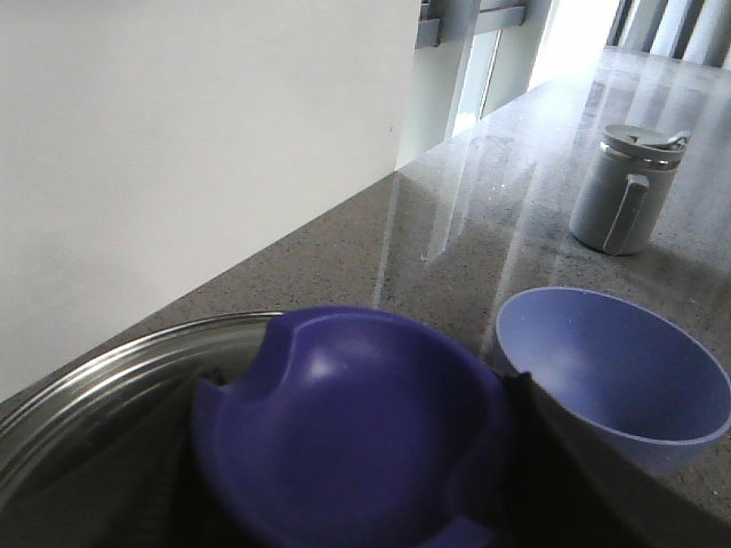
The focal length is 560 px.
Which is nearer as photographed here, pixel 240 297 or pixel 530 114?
pixel 240 297

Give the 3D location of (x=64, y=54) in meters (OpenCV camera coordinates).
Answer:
(-0.157, -0.102, 0.296)

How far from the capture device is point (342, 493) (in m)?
0.09

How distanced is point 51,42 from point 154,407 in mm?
191

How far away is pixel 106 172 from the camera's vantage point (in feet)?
1.13

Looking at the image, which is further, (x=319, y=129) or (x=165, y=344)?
(x=319, y=129)

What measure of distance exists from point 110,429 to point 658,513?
223 mm

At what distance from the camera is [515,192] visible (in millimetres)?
737

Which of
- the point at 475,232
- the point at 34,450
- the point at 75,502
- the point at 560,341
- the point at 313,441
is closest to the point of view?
the point at 75,502

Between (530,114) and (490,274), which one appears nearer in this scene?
(490,274)

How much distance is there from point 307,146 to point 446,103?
1129 mm

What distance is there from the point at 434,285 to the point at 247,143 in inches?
8.20

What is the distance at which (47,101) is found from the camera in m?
0.30

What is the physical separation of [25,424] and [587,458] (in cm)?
21.9

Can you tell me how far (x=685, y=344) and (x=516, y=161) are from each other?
1.660 ft

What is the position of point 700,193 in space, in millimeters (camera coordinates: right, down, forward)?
(479, -82, 815)

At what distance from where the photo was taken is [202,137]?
0.41 meters

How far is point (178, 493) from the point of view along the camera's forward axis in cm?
7.9

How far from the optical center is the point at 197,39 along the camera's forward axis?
37.0 cm

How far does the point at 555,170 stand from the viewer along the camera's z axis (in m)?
0.82

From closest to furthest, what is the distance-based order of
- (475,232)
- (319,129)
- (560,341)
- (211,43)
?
1. (211,43)
2. (560,341)
3. (319,129)
4. (475,232)

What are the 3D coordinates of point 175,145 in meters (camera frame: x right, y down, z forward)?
(-0.130, -0.072, 0.387)

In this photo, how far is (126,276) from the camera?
392 millimetres
